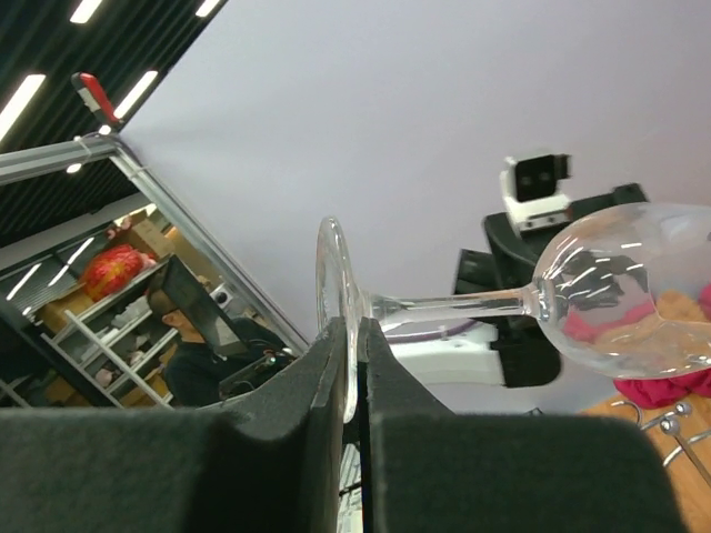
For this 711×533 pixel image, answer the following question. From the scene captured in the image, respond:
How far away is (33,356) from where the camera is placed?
394.4cm

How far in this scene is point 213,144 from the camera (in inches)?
34.18

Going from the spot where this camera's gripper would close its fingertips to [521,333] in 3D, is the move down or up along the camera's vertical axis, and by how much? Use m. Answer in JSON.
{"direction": "down", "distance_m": 0.051}

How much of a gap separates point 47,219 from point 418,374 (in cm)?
473.9

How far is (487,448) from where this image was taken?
32 millimetres

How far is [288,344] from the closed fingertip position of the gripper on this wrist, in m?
0.85

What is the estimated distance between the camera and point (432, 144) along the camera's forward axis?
78.7cm

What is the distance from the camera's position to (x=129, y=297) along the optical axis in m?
4.16

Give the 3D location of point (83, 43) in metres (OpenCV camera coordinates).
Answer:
(-1.501, -1.234, 2.672)

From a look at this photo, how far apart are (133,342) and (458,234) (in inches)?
152.96

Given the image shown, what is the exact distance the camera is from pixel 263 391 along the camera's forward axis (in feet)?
0.29

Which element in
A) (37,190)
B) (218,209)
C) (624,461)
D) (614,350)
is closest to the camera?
(624,461)

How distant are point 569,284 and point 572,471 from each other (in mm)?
158

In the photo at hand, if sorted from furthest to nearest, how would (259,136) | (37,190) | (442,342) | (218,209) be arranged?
(37,190), (218,209), (259,136), (442,342)

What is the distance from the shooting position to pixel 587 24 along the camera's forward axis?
67.3 cm

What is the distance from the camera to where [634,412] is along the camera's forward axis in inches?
30.31

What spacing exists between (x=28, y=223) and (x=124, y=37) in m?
2.13

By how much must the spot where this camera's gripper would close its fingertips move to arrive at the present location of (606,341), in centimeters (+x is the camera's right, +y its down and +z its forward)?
(9.0, 0.8, 1.7)

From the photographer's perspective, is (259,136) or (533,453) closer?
(533,453)

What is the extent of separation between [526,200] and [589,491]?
0.44m

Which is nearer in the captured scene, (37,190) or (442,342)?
(442,342)

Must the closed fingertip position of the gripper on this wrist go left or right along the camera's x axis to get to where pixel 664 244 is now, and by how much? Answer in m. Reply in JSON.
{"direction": "right", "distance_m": 0.111}

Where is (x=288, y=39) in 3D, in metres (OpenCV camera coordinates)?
(-0.108, -0.366, 0.769)

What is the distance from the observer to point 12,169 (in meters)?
0.68

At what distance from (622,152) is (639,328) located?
68.1 cm

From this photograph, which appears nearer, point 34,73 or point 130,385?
point 34,73

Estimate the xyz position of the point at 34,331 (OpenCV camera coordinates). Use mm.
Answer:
(-2529, 513, 3846)
